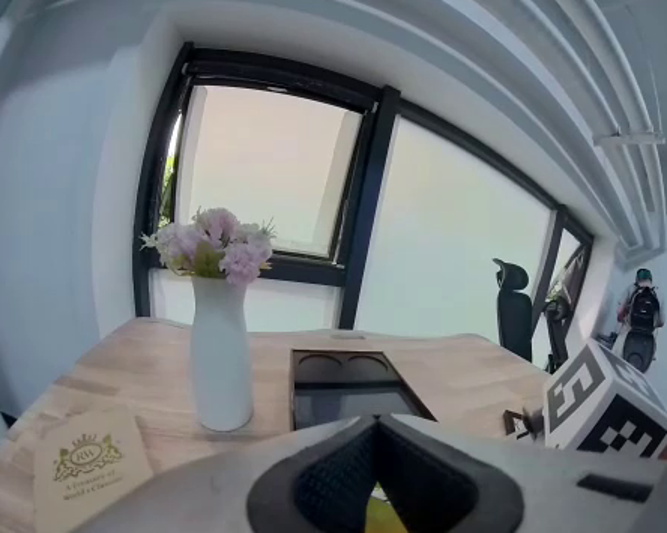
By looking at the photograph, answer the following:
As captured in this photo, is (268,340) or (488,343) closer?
(268,340)

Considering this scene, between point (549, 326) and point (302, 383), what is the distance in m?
1.537

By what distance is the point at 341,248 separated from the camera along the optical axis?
1040mm

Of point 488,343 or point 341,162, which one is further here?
point 341,162

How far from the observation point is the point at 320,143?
3.507ft

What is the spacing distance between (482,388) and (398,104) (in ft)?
3.910

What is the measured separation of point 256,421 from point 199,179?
3.550 feet

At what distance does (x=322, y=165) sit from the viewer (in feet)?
3.606

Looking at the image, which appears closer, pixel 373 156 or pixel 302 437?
pixel 302 437

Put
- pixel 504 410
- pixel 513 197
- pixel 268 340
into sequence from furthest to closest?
pixel 513 197 → pixel 268 340 → pixel 504 410

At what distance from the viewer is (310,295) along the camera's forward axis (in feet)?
3.503

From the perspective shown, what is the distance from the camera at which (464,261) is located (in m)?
1.276

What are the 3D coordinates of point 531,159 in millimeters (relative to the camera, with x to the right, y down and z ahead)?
(1159, -719, 1044)

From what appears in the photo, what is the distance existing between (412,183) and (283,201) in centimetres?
65.4

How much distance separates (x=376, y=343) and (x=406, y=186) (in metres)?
0.826

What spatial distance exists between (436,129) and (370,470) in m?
1.401

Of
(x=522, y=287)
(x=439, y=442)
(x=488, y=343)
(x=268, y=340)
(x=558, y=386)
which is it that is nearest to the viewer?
(x=439, y=442)

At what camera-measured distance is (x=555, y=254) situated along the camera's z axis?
1.424 metres

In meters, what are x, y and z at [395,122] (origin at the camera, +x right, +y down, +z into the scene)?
(0.284, -0.733, 1.043)

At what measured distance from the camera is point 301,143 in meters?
1.054

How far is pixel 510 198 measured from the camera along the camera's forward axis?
1.300 m

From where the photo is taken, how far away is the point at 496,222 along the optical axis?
1298 millimetres

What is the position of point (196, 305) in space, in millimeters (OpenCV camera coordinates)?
(-178, 45, 276)
